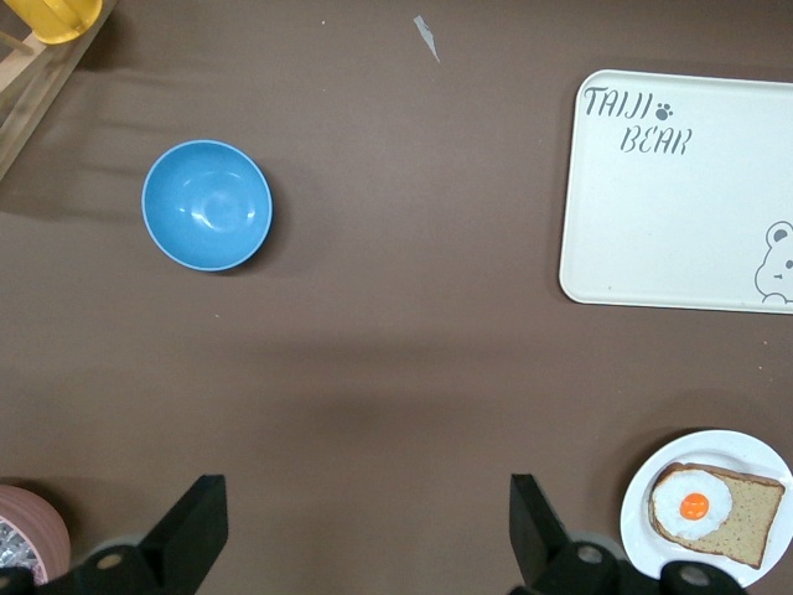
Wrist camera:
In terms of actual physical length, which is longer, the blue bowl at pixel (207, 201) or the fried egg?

the blue bowl

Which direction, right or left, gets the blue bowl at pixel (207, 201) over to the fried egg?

right

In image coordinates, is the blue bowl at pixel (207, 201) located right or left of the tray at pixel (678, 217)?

left

